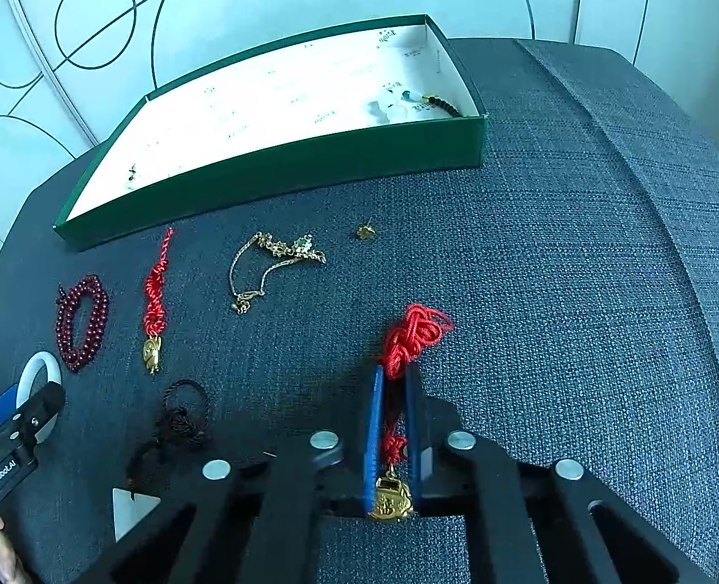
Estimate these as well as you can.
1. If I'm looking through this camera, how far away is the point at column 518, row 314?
132 mm
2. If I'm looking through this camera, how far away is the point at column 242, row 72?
299 mm
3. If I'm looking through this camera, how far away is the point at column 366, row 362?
136 mm
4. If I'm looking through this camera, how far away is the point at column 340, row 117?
226 mm
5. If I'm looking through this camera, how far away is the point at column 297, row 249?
163 mm
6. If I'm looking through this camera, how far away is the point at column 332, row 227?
174 mm
